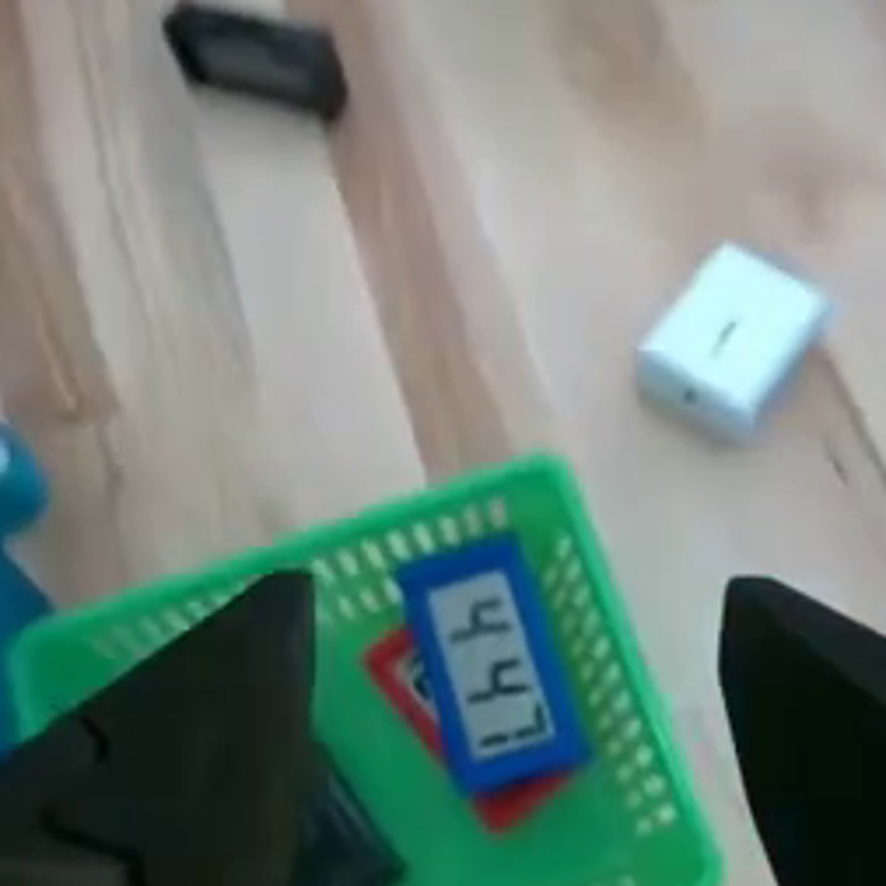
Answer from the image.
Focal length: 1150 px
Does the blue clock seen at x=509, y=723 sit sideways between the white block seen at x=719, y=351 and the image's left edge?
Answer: Yes.
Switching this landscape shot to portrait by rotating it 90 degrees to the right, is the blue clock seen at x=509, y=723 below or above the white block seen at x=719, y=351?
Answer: Above.
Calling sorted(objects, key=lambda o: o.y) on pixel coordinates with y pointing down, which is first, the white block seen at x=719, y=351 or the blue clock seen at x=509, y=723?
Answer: The white block.
